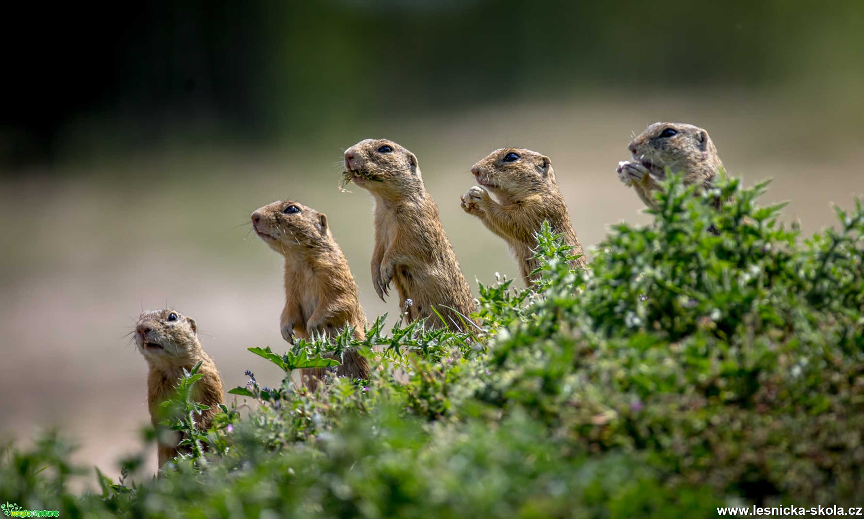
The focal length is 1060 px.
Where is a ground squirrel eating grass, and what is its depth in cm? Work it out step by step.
Position in the image: (409, 236)
Edges: (367, 139), (452, 327)
Span in pixels = sqrt((452 - 367)^2 + (327 - 139)^2) = 206 px
True span ≈ 14.7 cm
Depth = focal length * true span / span in pixels = 1060 * 14.7 / 206 = 75.6 cm
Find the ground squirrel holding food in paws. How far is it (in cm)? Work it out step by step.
Position in the image: (521, 203)
Edges: (488, 154), (571, 267)
Span in pixels = sqrt((571 - 488)^2 + (267 - 154)^2) = 140 px
True span ≈ 10.2 cm
Depth = focal length * true span / span in pixels = 1060 * 10.2 / 140 = 77.2 cm
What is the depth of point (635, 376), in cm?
41.6
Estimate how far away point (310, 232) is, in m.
0.746
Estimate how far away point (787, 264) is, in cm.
44.9
